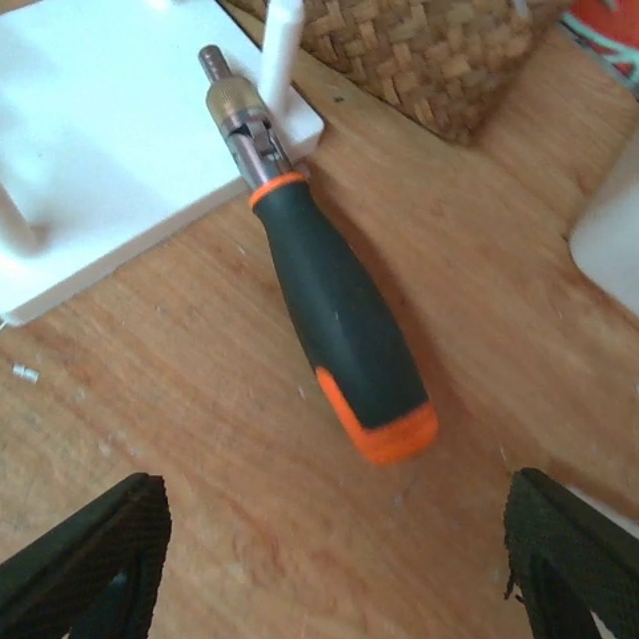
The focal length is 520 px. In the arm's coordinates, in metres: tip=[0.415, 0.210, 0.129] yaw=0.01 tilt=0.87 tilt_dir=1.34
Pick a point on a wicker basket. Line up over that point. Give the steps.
Wicker basket: pixel (431, 55)
Where the gripper would land: (263, 506)
Gap right in the picture ~ 0.057 m
Gap up in the picture ~ 0.184 m
Picture right, in the arm's axes = (cos(yaw), sin(yaw)) = (cos(0.01), sin(0.01)) = (1.000, 0.010)
Picture up, in the arm's axes = (-sin(yaw), cos(yaw)) = (-0.010, 1.000)
Move = gap right * picture right + gap up * picture up = 0.057 * (1.000, 0.010) + 0.184 * (-0.010, 1.000) = (0.055, 0.185) m
Goal = tip + move = (0.415, 0.210) + (0.055, 0.185) = (0.470, 0.395) m
Length of the move = sqrt(0.055**2 + 0.185**2) = 0.193 m
Already lined up (within 0.02 m)? 0.193 >= 0.02, so no
